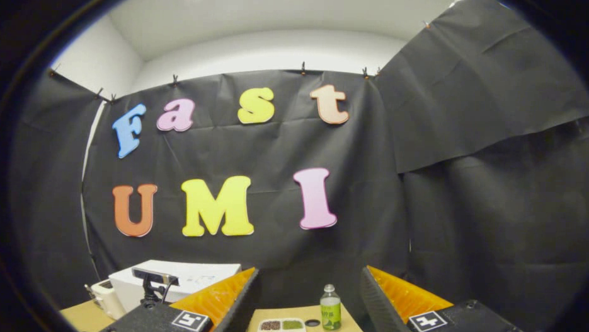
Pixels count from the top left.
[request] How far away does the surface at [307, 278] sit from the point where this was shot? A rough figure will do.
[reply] 76 cm
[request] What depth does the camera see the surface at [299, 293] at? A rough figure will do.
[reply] 73 cm
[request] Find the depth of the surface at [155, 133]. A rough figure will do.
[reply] 91 cm
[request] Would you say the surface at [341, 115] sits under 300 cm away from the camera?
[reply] yep
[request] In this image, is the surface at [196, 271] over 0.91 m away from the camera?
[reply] nope
